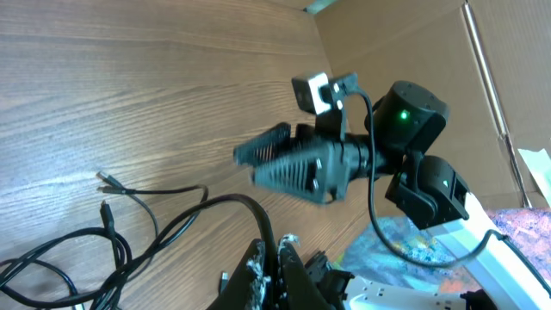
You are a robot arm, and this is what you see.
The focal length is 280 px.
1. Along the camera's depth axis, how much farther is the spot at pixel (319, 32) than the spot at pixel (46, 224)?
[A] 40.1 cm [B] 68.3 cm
B
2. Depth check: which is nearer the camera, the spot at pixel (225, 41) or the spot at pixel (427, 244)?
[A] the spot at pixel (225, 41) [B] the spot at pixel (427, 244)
A
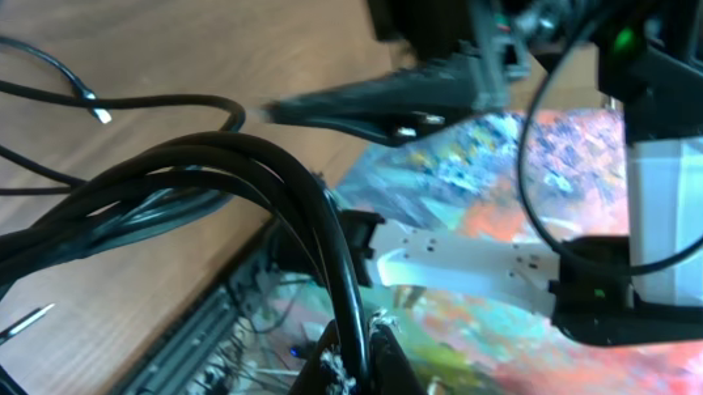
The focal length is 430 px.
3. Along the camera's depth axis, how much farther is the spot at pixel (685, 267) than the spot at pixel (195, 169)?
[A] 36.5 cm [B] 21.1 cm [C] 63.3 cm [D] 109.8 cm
B
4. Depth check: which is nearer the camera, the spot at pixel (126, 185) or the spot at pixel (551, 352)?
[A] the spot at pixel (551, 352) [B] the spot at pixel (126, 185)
B
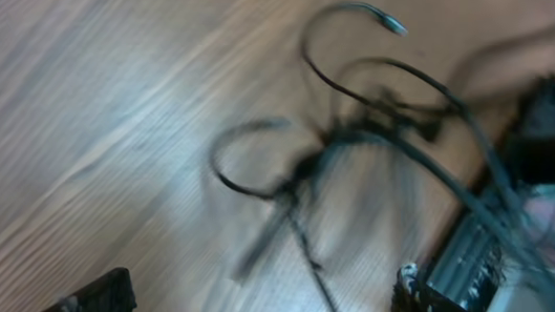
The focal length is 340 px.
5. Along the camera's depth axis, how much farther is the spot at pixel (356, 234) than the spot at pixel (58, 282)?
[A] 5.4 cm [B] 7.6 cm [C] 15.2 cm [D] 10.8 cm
D
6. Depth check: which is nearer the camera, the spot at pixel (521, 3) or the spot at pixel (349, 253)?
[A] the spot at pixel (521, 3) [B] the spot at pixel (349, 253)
B
